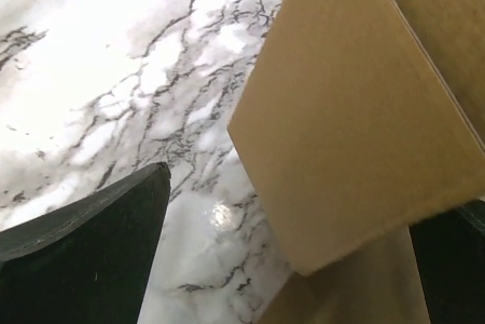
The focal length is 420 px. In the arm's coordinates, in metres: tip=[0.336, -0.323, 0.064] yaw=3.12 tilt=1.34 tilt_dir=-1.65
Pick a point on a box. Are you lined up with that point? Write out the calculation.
Box: at (386, 94)
Going straight down, the gripper lands at: (284, 174)
Gap right in the picture ≈ 0.007 m
Gap up in the picture ≈ -0.008 m (as if seen from straight overhead; perspective puts the point's pixel above the landing spot)
Picture right, in the arm's axes = (cos(yaw), sin(yaw)) = (cos(3.12), sin(3.12)) = (-1.000, 0.022)
Picture up, in the arm's axes = (-sin(yaw), cos(yaw)) = (-0.022, -1.000)
Move = gap right * picture right + gap up * picture up = 0.007 * (-1.000, 0.022) + (-0.008) * (-0.022, -1.000) = (-0.007, 0.008) m
Goal = tip + move = (0.336, -0.323) + (-0.007, 0.008) = (0.329, -0.315) m
Length of the move = sqrt((-0.007)^2 + 0.008^2) = 0.011 m
Lined up (within 0.02 m)? 0.011 < 0.02, so yes
